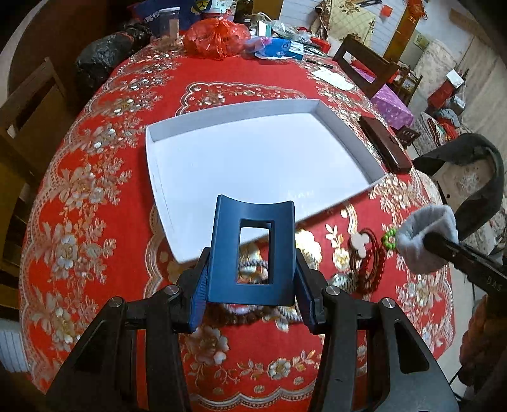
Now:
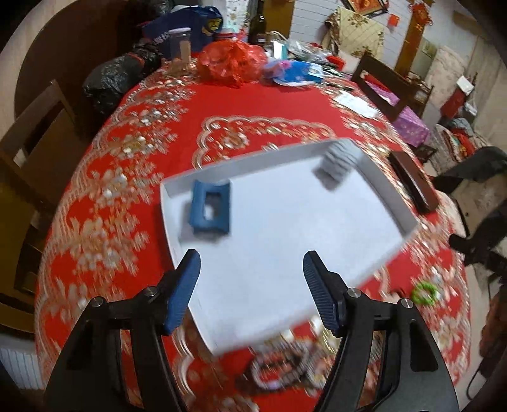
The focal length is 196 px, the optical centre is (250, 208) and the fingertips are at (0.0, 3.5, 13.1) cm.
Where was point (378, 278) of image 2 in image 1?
[345, 216]
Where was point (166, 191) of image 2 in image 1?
[150, 134]
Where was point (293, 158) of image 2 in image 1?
[265, 113]
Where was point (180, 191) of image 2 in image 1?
[163, 137]
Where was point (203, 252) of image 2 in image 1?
[180, 184]
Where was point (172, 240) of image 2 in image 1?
[153, 174]
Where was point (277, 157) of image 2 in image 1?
[250, 109]
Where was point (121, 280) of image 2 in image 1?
[103, 211]
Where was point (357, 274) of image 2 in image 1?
[324, 210]
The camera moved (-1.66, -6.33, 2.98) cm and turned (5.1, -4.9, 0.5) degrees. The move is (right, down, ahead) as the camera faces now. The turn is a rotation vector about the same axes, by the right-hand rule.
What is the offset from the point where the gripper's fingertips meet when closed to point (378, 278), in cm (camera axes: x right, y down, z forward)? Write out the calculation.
Match in image 1: (345, 216)
Lens distortion: too large to triangulate
Depth ≈ 21.5 cm
Right of the camera ≈ 17.6 cm
Down from the camera ≈ 9.7 cm
Offset = (right, down, depth) - fingertips = (17.6, 9.7, 21.5) - (0.0, 3.5, 13.1) = (17.6, 6.2, 8.4) cm
Between the fingers? no
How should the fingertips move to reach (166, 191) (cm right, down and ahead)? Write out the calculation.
Match in image 1: (150, 134)
Lens distortion: too large to triangulate
Depth ≈ 24.4 cm
Right of the camera ≈ -11.3 cm
Down from the camera ≈ -2.2 cm
Offset = (right, down, depth) - fingertips = (-11.3, -2.2, 24.4) - (0.0, 3.5, 13.1) = (-11.3, -5.7, 11.3) cm
Between the fingers? no
